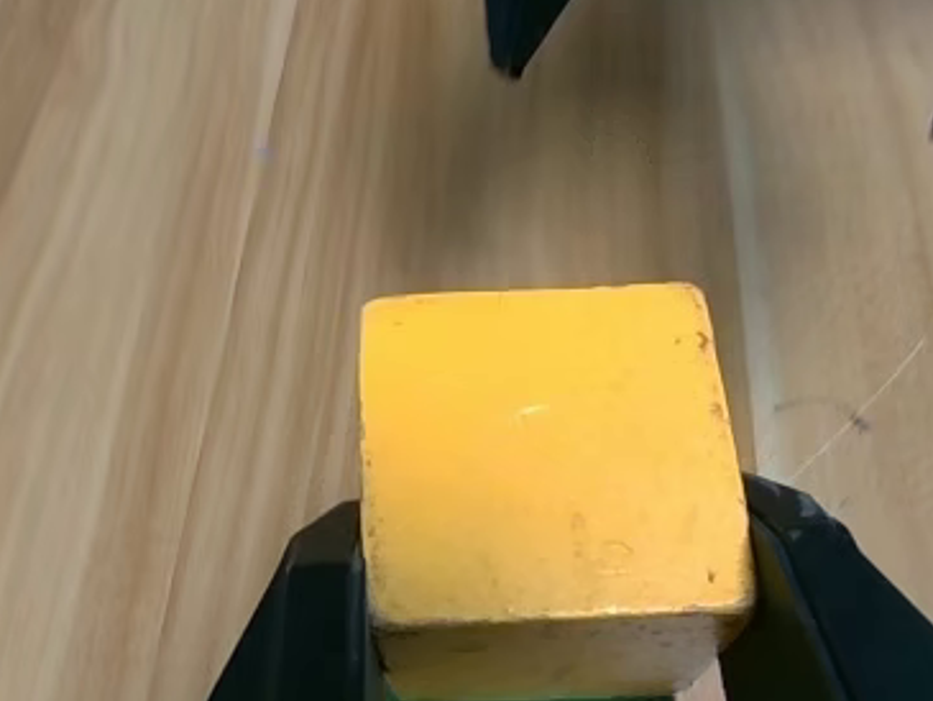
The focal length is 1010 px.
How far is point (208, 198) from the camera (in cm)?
30.1
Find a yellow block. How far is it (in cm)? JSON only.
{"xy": [550, 482], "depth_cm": 10.9}
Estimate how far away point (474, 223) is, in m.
0.290
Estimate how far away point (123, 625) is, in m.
0.240
